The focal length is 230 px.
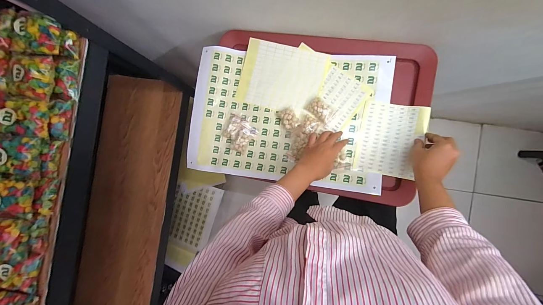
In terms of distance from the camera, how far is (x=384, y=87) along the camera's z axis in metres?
0.553

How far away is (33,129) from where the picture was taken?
41.5 centimetres

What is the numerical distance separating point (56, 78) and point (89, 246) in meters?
0.747

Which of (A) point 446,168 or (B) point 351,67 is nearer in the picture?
(A) point 446,168

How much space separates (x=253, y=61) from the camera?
607 mm

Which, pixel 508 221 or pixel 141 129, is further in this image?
pixel 508 221

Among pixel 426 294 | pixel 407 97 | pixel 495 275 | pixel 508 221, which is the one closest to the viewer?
pixel 426 294

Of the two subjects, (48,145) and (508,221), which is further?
(508,221)

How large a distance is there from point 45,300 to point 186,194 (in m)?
0.747

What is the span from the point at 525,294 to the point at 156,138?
3.052ft

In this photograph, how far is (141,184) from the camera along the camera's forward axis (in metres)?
0.846

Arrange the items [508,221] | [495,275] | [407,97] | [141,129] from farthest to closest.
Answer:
[508,221]
[141,129]
[407,97]
[495,275]

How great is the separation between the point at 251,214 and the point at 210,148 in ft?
0.974

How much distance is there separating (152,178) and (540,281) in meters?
1.782

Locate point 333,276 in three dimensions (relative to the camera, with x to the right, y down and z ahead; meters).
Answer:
(0.060, 0.121, 0.228)

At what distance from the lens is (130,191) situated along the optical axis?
0.856 meters

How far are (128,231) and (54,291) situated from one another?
0.385 metres

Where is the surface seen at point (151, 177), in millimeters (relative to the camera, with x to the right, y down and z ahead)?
(-427, 88, 837)

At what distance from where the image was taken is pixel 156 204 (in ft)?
2.689

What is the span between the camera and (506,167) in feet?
3.613

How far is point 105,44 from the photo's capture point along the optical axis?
517 mm

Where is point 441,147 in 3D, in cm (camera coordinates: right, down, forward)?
(32.7, -0.9, 45.1)

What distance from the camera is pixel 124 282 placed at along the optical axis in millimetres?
863
